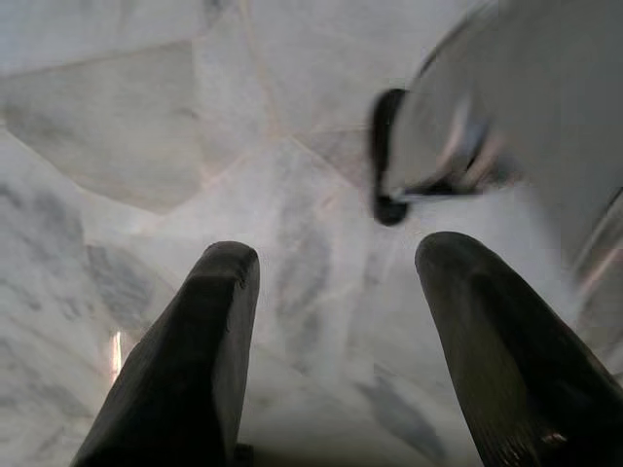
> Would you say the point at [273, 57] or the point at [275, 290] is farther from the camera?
the point at [275, 290]
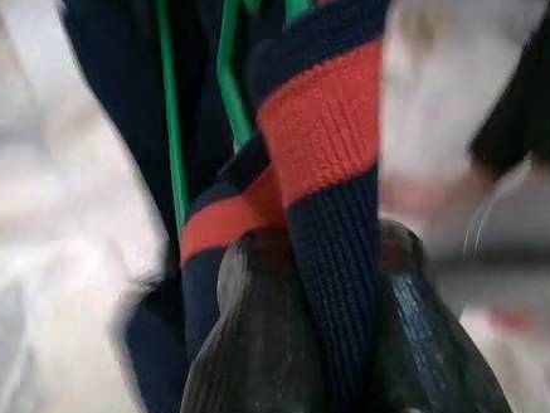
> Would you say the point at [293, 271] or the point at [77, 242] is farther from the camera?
the point at [77, 242]
